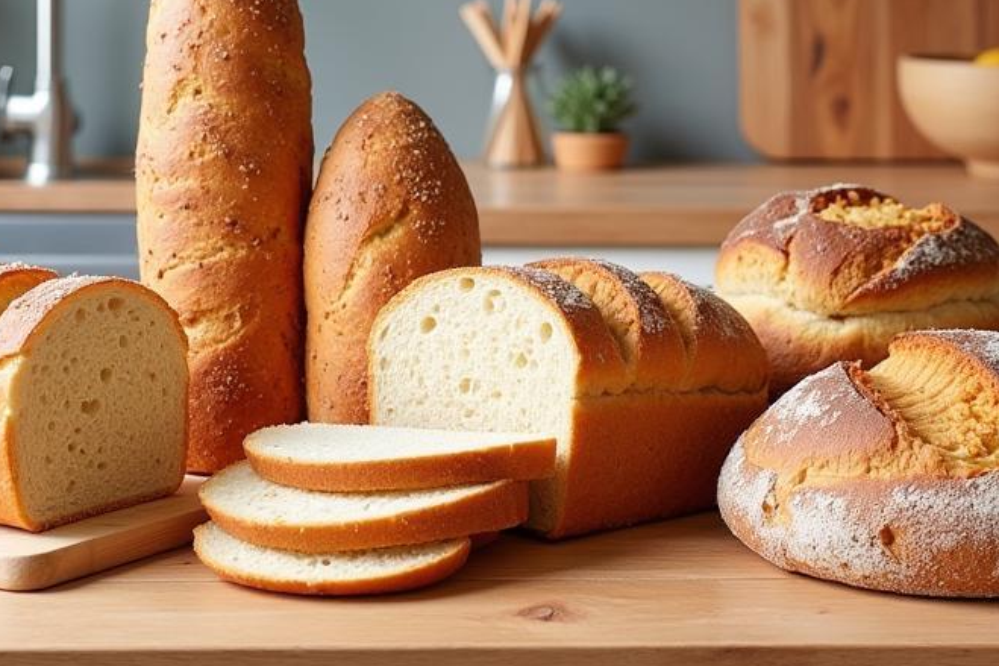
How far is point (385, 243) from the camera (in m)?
1.121
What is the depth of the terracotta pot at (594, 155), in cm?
280.5
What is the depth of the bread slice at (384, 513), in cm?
96.6
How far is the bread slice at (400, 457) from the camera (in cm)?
100.0
